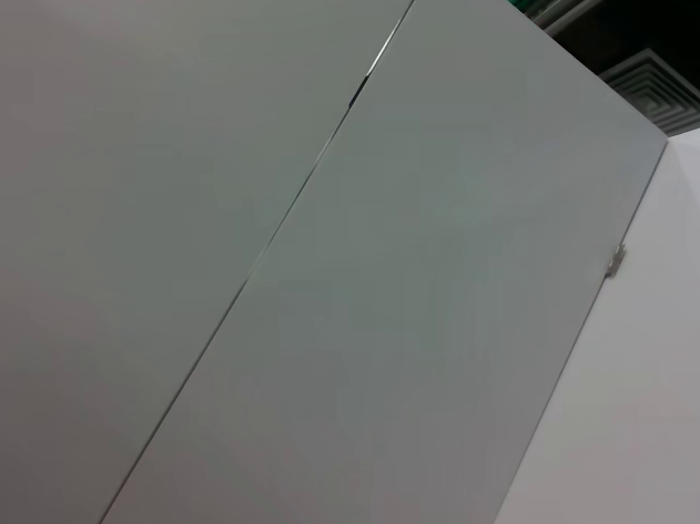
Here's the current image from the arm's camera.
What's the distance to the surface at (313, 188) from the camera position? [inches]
29.0 in

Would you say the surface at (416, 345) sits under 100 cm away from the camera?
Yes

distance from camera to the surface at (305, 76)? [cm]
74.1 cm

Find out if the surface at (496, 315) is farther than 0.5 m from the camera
Yes

